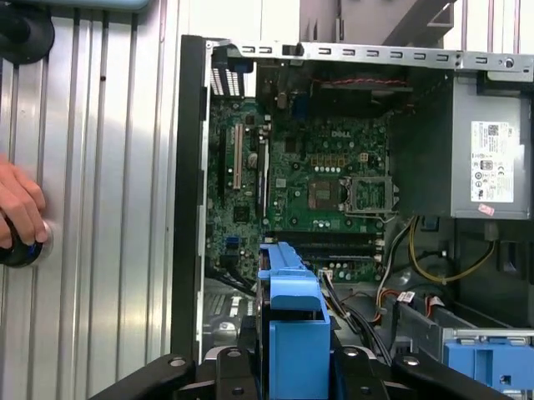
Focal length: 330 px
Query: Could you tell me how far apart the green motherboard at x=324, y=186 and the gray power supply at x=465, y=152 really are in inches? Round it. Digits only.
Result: 7
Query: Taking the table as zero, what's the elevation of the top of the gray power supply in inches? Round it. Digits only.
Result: 6
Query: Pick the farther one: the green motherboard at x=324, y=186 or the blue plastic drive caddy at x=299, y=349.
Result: green motherboard
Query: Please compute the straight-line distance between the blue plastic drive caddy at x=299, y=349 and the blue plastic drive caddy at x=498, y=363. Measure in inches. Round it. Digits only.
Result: 11
